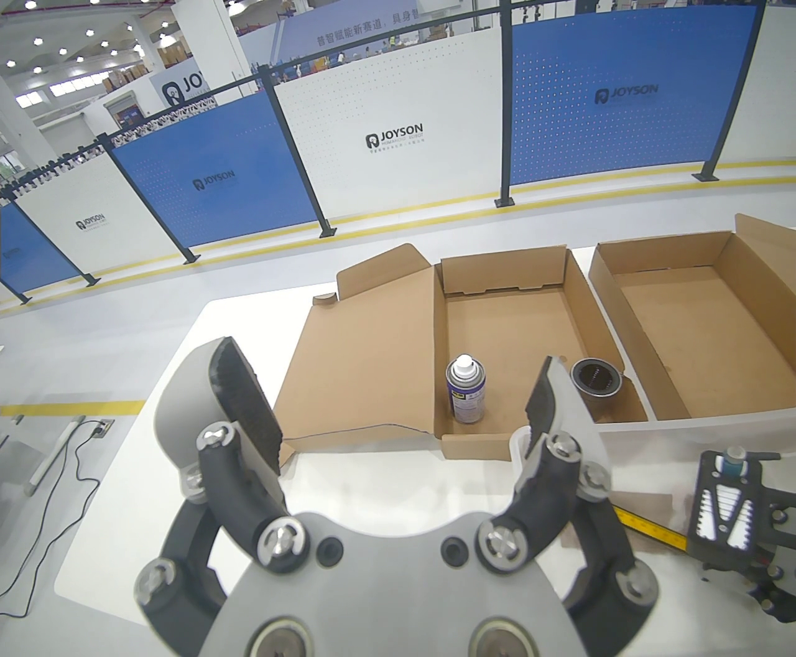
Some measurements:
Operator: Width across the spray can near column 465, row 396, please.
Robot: The spray can near column 465, row 396 is roughly 4.2 centimetres across.
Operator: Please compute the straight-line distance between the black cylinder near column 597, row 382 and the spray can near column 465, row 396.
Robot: From the black cylinder near column 597, row 382 to the spray can near column 465, row 396 it is 15.1 centimetres.
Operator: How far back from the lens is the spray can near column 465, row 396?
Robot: The spray can near column 465, row 396 sits 33.4 centimetres from the camera.
